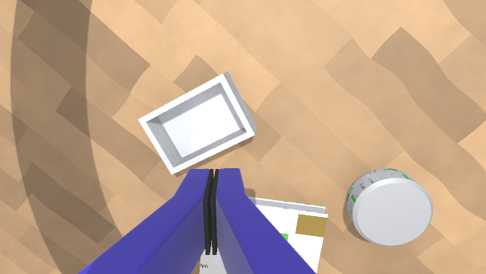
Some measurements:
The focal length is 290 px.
* **three-part TCP move to the can at (389, 207):** right by 18 centimeters / down by 9 centimeters / forward by 15 centimeters
* **the tray at (199, 123) side-to-side offset from the gripper axis:** left by 3 centimeters
* **fingertip aim correction toward the spot at pixel (72, 74):** left by 18 centimeters / up by 5 centimeters
